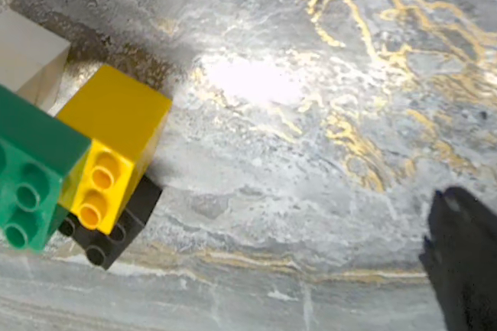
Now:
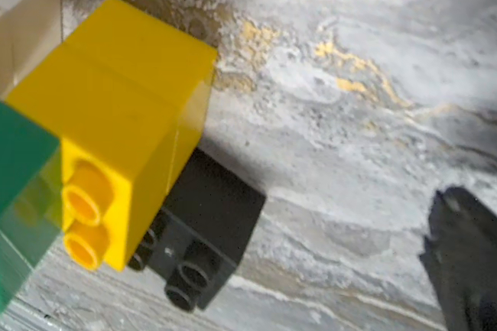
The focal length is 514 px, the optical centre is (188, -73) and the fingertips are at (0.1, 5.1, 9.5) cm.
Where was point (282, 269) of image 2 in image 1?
[163, 246]
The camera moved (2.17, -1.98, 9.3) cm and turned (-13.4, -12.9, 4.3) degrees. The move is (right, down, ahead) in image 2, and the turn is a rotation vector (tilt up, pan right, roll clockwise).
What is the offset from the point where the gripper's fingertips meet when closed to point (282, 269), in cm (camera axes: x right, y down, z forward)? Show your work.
Same point in image 1: (163, 246)
Lens distortion: small
Without the rotation = (163, 246) rotated by (13.4, 12.9, -4.3) degrees = (294, 99)
Shift in y = 99 - 269 = -170 px
Pixels from centre = 99 - (-73) = 172 px
Depth = (focal length * move down - pixels from centre * move ahead) / shift = (514 * (-1.98) - 172 * 9.3) / (-170) = (-1017.72 - 1599.6) / (-170) = -2617.32 / (-170) = 15.4 cm
Right of the camera ≈ 2.8 cm
Down from the camera ≈ 9.6 cm
Offset = (right, down, depth) - fingertips = (2.8, 9.6, 15.4) - (0.1, 5.1, 9.5) = (2.7, 4.5, 5.9) cm
If I closed now, would that point be between the fingertips? no
